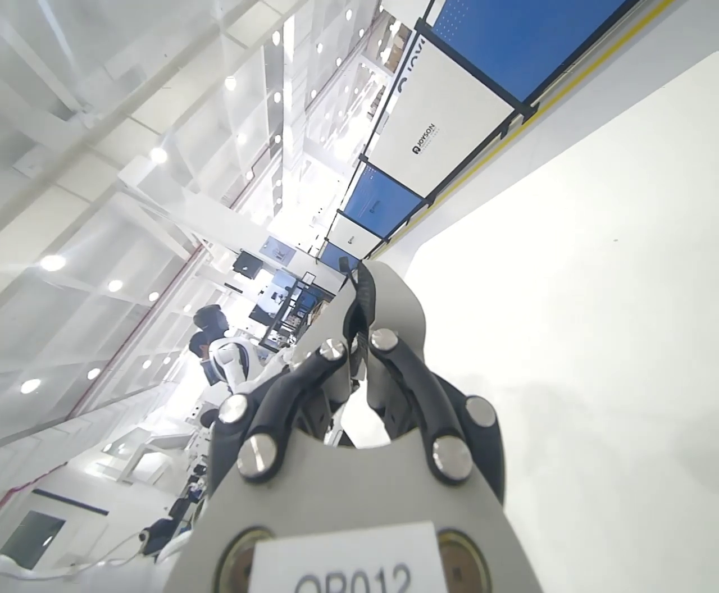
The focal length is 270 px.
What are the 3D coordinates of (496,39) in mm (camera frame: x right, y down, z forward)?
(922, -1707, 1787)

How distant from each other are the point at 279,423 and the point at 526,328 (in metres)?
0.328

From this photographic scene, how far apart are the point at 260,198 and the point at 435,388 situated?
22.398ft

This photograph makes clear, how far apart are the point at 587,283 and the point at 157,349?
23.816 ft

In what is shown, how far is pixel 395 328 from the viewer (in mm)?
99

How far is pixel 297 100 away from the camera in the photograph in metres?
5.387

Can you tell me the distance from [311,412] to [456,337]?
15.10 inches

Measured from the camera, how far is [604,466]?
18.5cm

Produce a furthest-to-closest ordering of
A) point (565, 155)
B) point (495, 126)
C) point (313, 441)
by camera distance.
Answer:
1. point (495, 126)
2. point (565, 155)
3. point (313, 441)

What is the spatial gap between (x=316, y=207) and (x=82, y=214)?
12.982ft

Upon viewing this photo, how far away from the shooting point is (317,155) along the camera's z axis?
5.966 metres

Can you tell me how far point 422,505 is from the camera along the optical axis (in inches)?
1.96

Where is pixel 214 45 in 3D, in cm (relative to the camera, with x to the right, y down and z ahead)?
(-243.9, -381.5, 403.8)

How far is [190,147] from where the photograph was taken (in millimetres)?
4475

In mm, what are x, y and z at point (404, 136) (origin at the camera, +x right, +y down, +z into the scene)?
(415, -1520, 2642)

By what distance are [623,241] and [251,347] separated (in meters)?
1.729

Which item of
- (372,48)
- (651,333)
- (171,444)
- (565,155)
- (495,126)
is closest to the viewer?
(651,333)

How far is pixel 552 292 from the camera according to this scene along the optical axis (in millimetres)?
301

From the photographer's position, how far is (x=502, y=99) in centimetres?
208.1

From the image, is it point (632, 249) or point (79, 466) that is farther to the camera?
point (79, 466)

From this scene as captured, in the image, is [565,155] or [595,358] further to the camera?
[565,155]

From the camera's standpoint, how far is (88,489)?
394.7 cm

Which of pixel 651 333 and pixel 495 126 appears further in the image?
pixel 495 126
